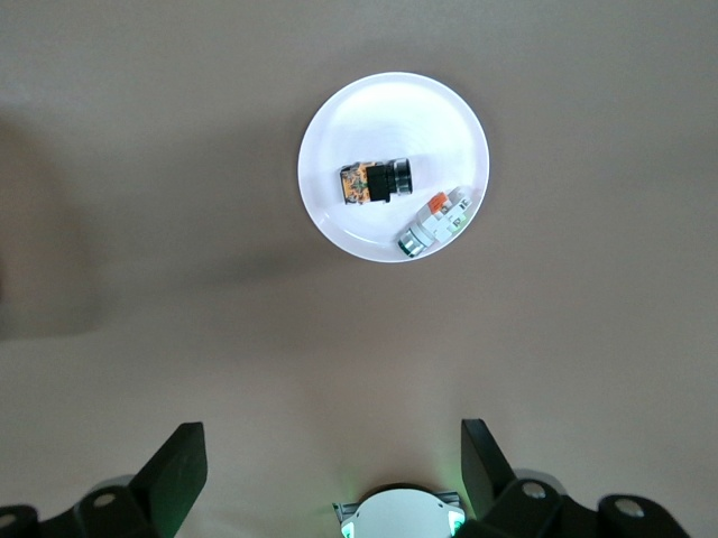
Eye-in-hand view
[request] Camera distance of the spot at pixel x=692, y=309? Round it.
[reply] 20in
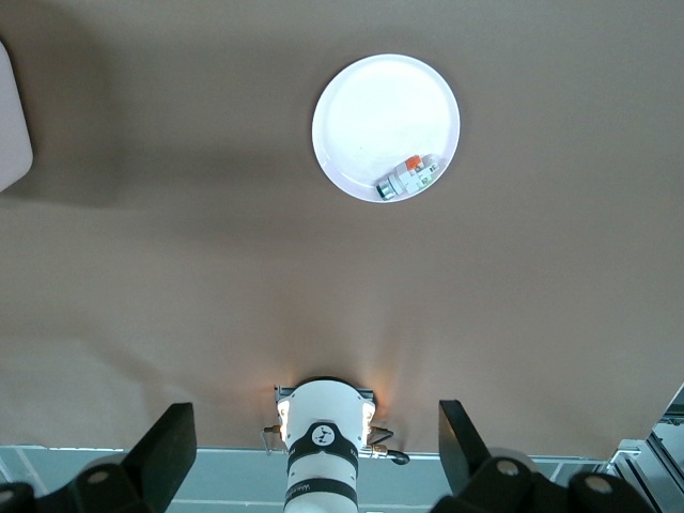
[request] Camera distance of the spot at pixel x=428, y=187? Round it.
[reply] 23in
